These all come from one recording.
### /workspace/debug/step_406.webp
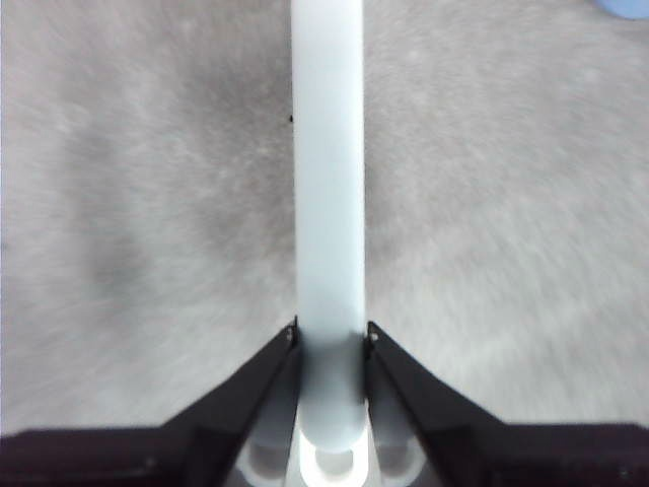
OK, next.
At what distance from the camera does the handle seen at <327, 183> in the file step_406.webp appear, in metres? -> 0.114 metres
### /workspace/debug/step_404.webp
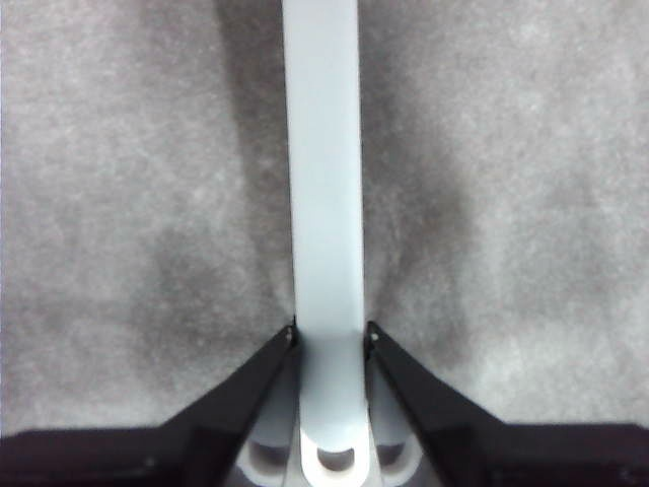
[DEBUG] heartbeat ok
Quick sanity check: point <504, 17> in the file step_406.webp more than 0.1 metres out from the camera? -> Yes
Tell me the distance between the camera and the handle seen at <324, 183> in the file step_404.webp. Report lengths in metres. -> 0.114 metres
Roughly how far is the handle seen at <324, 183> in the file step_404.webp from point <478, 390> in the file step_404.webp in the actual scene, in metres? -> 0.078 metres
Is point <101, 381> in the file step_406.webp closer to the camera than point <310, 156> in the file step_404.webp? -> No
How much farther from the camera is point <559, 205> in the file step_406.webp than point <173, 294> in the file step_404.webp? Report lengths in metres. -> 0.098 metres
